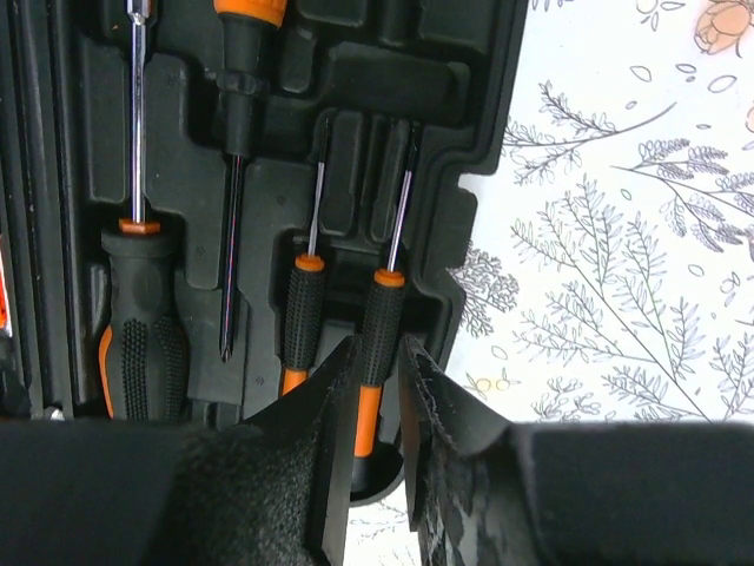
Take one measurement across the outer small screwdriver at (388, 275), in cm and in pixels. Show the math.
Physical span ≈ 13.7 cm
Edges: (356, 474), (413, 130)
Apparent span = √((413 − 356)² + (474 − 130)²) = 349 px
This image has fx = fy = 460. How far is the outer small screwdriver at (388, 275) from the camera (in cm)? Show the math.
Depth = focal length × physical span ÷ apparent span = 460 × 13.7 ÷ 349 = 18.1 cm
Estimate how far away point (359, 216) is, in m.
0.165
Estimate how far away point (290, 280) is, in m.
0.172
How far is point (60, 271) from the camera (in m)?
0.164
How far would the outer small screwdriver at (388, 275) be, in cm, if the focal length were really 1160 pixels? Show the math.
Depth = focal length × physical span ÷ apparent span = 1160 × 13.7 ÷ 349 = 45.5 cm
